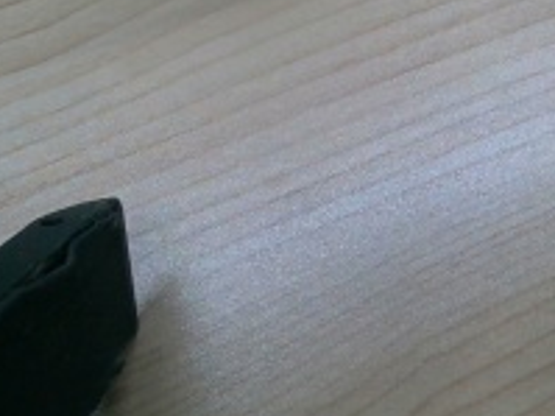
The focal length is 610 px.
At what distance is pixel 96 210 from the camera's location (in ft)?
0.28

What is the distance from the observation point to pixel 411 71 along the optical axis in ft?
0.39

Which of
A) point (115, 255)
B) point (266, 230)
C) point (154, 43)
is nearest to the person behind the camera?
point (115, 255)

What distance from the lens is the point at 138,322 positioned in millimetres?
103

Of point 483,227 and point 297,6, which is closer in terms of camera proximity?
point 483,227

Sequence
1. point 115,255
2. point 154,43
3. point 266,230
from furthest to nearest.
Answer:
point 154,43 > point 266,230 > point 115,255

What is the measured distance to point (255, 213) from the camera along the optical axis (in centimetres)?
11.0

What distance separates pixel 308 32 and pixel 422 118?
0.103 feet

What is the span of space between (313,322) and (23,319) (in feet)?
0.15

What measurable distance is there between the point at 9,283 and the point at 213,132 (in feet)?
0.19

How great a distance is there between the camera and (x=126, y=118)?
122 millimetres

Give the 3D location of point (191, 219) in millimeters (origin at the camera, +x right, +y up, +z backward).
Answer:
(-15, -2, -111)

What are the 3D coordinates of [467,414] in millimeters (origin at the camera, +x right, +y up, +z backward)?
(29, -32, -91)

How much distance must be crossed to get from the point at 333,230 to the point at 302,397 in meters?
0.03

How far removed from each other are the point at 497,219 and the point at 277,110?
4.7 cm

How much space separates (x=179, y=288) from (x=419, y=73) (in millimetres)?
62

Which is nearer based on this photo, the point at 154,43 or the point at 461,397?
the point at 461,397

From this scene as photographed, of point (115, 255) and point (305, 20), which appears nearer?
point (115, 255)

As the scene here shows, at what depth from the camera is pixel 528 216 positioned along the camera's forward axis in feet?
0.34

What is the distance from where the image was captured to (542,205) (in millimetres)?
105

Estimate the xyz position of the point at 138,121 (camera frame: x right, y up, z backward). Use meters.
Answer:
(-0.027, 0.017, -0.121)

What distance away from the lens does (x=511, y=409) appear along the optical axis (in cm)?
9.1

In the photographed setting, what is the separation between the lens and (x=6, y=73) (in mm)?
129
